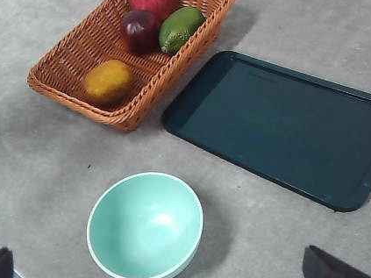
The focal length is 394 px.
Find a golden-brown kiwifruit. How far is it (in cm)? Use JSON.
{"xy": [108, 83], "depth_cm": 53.1}
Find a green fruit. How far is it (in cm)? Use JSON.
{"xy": [181, 29], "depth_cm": 54.8}
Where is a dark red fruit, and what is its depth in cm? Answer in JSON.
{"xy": [139, 29], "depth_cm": 56.1}
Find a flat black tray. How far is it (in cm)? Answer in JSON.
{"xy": [287, 126], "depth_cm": 48.4}
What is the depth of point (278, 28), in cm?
59.1
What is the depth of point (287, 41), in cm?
57.2
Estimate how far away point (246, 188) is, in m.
0.453
